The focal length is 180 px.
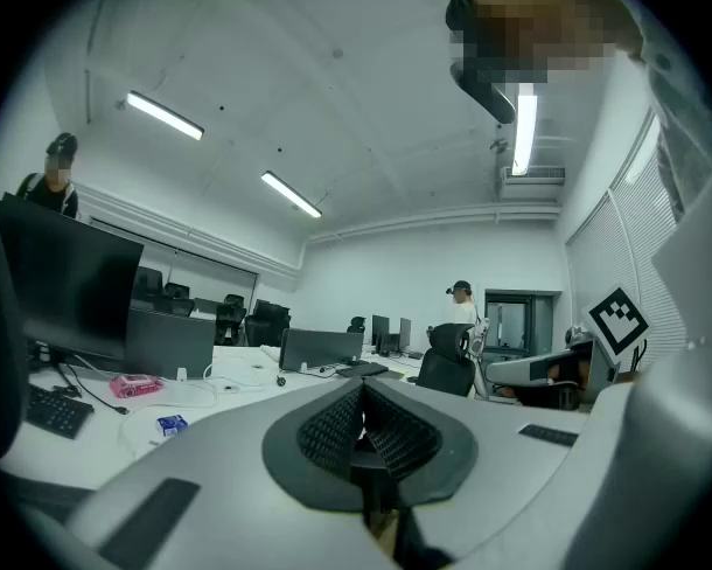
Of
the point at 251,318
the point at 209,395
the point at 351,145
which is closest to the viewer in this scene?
the point at 209,395

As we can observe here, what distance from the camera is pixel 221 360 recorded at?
0.834 m

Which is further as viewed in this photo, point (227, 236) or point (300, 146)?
point (227, 236)

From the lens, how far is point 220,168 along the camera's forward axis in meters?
2.380

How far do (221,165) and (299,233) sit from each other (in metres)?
2.151

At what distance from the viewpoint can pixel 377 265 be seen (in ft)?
10.690

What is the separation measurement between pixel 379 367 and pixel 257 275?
3.621m

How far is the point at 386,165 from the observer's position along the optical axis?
2324 millimetres

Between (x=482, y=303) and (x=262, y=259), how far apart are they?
3.903m

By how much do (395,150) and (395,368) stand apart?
2.746 metres

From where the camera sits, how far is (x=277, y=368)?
95.3 centimetres

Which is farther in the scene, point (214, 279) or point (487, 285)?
point (214, 279)

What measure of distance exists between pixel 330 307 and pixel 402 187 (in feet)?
8.541

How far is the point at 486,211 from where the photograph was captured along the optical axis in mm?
2067

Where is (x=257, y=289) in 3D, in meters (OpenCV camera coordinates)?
(-2.184, 0.077, 3.639)

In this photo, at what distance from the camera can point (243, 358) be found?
0.992 meters

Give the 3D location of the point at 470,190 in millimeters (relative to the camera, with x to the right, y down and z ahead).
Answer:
(1932, -1623, 2487)

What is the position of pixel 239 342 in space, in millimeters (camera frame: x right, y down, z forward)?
(-2196, 1068, 2902)

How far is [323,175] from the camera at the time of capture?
277.6 cm

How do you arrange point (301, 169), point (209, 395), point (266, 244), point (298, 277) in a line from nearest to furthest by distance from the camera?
point (209, 395) → point (301, 169) → point (266, 244) → point (298, 277)

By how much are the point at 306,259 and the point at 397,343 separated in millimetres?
3200

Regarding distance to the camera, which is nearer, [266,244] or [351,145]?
[351,145]

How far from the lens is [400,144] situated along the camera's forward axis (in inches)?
80.66
